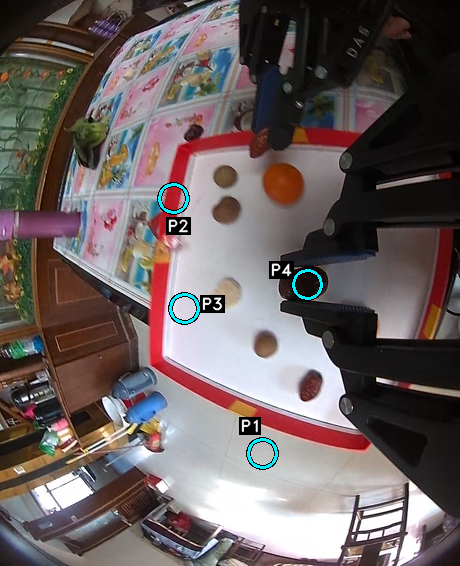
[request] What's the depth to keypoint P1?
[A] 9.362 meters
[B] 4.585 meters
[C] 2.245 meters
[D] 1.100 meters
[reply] [D] 1.100 meters
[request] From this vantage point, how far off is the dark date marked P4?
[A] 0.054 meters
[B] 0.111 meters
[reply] [B] 0.111 meters
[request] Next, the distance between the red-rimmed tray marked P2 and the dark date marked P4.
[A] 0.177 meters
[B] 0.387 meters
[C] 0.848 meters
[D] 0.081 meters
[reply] [A] 0.177 meters
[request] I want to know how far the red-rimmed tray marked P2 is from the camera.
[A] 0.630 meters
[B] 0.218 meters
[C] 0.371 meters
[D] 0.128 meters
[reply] [B] 0.218 meters
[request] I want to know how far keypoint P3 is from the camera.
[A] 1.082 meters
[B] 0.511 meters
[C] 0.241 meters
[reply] [C] 0.241 meters
